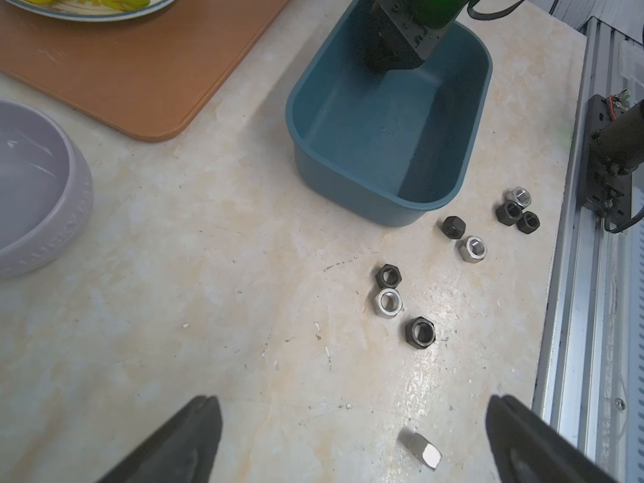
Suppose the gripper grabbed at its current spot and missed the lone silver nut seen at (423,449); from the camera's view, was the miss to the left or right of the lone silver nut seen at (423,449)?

left

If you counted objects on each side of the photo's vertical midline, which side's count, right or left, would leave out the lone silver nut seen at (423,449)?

left

